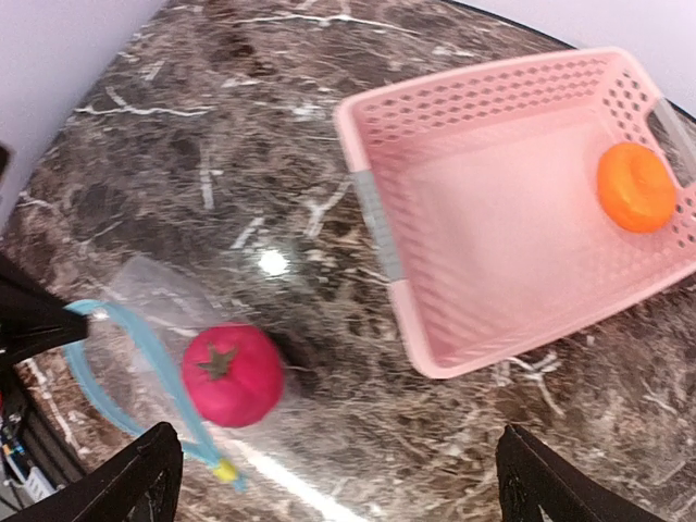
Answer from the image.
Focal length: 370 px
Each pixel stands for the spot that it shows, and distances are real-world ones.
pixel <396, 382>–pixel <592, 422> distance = 178 mm
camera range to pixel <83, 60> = 453 mm
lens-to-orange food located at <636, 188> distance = 234 mm
